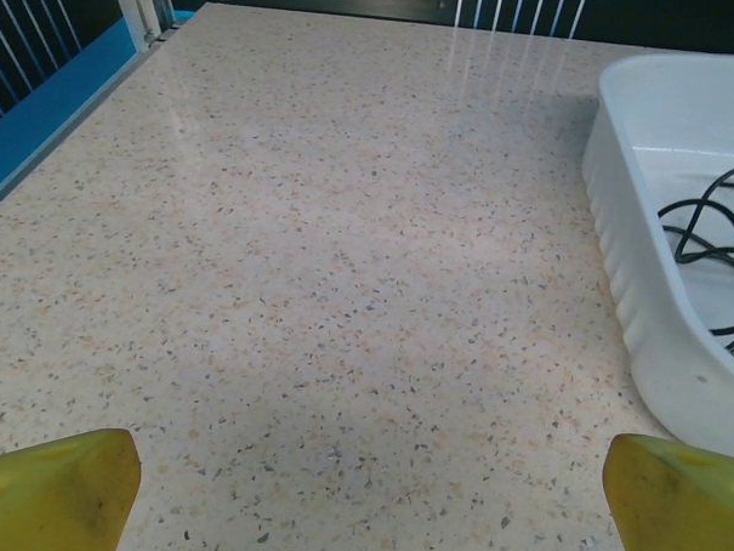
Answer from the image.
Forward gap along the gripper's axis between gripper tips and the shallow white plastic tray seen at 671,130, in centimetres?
About 26.0cm
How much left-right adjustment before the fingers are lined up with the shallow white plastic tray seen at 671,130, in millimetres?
Right: 199mm
